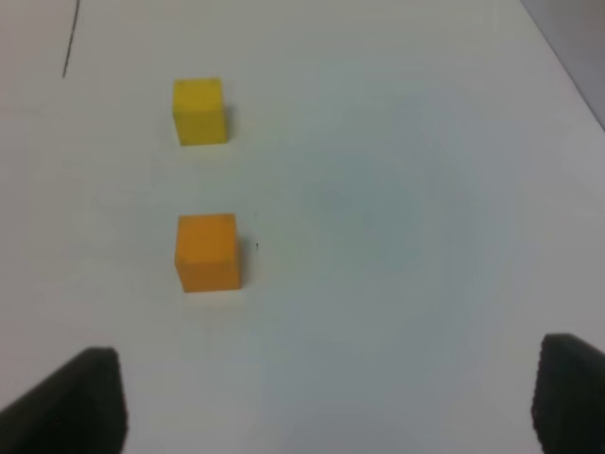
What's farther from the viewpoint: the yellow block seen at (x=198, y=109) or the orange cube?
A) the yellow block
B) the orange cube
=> A) the yellow block
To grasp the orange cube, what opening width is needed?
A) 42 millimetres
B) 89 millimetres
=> A) 42 millimetres
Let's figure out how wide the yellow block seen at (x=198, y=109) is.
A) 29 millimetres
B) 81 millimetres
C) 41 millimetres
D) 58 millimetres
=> C) 41 millimetres
